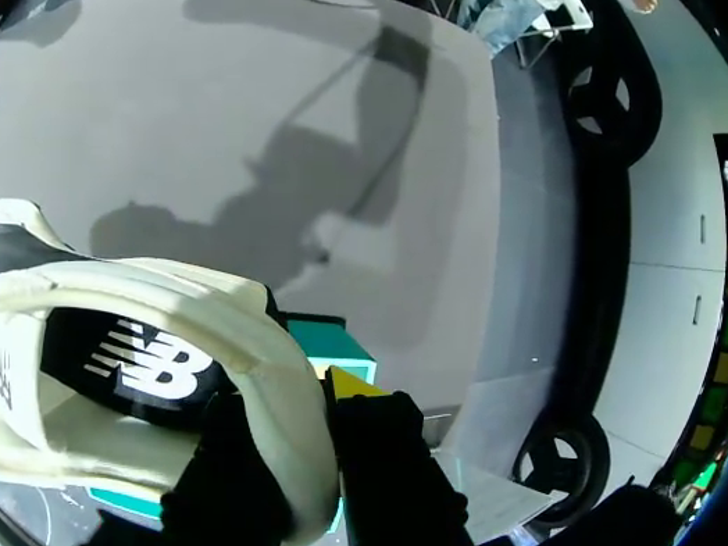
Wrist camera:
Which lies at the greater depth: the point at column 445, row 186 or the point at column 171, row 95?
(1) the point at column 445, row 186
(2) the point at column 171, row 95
(1) the point at column 445, row 186
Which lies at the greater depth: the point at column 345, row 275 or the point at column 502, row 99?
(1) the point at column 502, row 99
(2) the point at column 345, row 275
(1) the point at column 502, row 99
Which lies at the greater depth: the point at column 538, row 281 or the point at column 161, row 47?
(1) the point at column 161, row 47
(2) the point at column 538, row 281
(2) the point at column 538, row 281
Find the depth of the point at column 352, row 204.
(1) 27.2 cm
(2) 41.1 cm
(2) 41.1 cm
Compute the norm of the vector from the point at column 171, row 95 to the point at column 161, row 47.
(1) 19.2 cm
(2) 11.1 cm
(2) 11.1 cm
